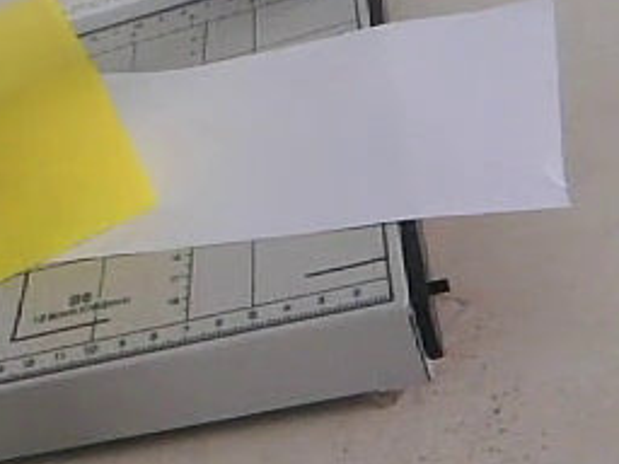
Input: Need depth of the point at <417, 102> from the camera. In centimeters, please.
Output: 38.8 cm
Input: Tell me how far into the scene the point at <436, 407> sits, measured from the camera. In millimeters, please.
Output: 346 mm
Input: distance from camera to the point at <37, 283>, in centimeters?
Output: 37.7 cm
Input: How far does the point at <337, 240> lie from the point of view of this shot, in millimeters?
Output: 352 mm
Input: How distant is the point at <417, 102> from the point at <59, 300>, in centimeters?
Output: 13.0 cm
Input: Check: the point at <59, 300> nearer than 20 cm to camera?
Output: no
